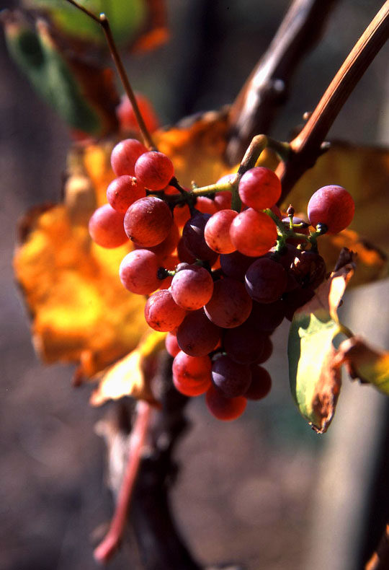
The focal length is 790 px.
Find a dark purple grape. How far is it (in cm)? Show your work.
Pixel: (197, 334)
Endpoints: (197, 311), (198, 356)
Span in pixels = sqrt((198 - 197)^2 + (356 - 311)^2) = 45 px
Real span: about 1.5 cm
Depth = focal length * real span / span in pixels = 790 * 1.5 / 45 = 26.3 cm
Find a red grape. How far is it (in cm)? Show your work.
Pixel: (198, 238)
Endpoints: (193, 216), (211, 264)
Span in pixels = sqrt((211 - 193)^2 + (264 - 216)^2) = 51 px
Real span: about 1.7 cm
Depth = focal length * real span / span in pixels = 790 * 1.7 / 51 = 26.3 cm
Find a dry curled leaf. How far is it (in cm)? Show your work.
Pixel: (318, 350)
Endpoints: (310, 423), (344, 252)
Span in pixels = sqrt((344 - 310)^2 + (423 - 252)^2) = 174 px
Real span: about 5.3 cm
Depth = focal length * real span / span in pixels = 790 * 5.3 / 174 = 24.1 cm
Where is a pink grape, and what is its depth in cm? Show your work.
Pixel: (331, 208)
Endpoints: (310, 198), (351, 218)
Span in pixels = sqrt((351 - 310)^2 + (218 - 198)^2) = 46 px
Real span: about 1.5 cm
Depth = focal length * real span / span in pixels = 790 * 1.5 / 46 = 25.8 cm
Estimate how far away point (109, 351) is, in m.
0.375
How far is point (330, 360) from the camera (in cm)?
23.3
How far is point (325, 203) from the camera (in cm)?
26.0
